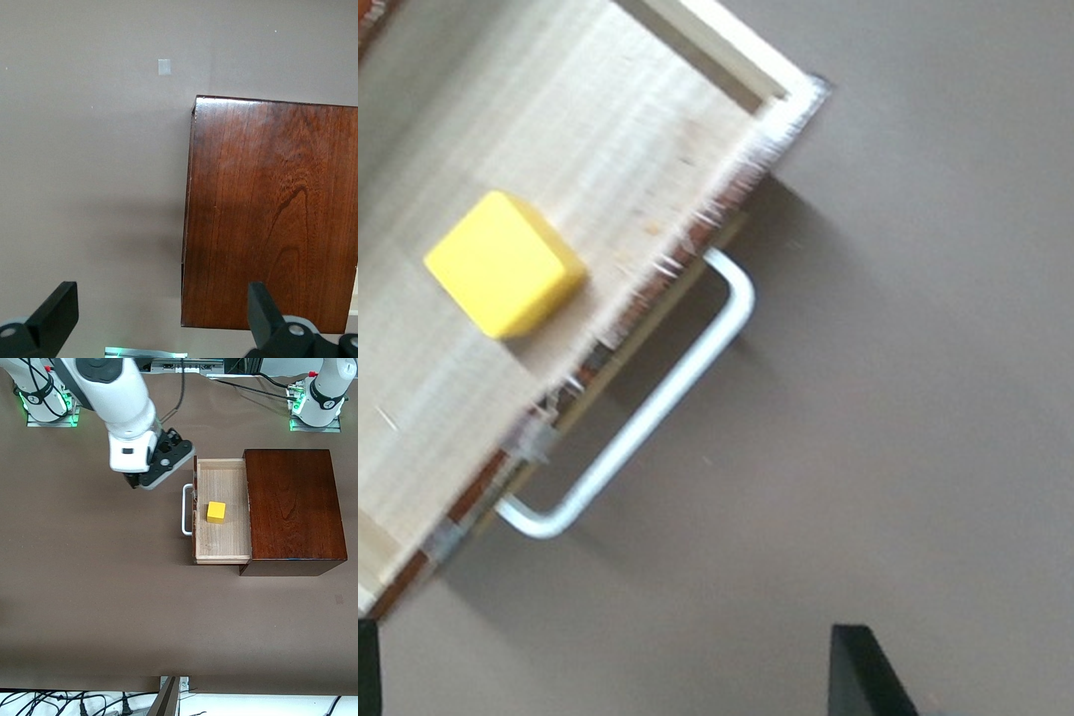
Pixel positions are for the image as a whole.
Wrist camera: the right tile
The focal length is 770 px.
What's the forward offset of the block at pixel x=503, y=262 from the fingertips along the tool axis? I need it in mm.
194 millimeters forward.

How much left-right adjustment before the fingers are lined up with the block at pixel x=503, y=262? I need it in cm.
5.9 centimeters left.

